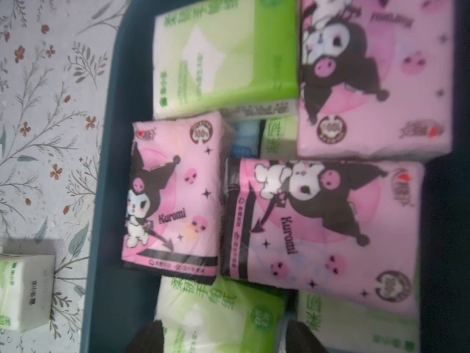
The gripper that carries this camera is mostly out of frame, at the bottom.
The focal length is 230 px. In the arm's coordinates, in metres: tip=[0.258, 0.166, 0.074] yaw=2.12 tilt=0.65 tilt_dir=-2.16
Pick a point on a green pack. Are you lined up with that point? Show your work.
Green pack: at (218, 347)
Where the gripper would land if lowered straight down: (242, 313)
Offset right in the image ≈ -0.013 m
Offset up in the image ≈ -0.017 m
Image right, in the arm's axes = (cos(yaw), sin(yaw)) = (cos(2.12), sin(2.12)) = (-0.522, 0.853)
Image up, in the arm's axes = (-sin(yaw), cos(yaw)) = (-0.853, -0.522)
Move = offset right × image right + offset up × image up = -0.013 × (-0.522, 0.853) + (-0.017) × (-0.853, -0.522) = (0.021, -0.002) m
Target = tip + move = (0.258, 0.166) + (0.021, -0.002) = (0.279, 0.164) m
Distance to move = √(0.021² + (-0.002)²) = 0.021 m
Lined up (within 0.02 m)? 0.021 ≥ 0.02, so no
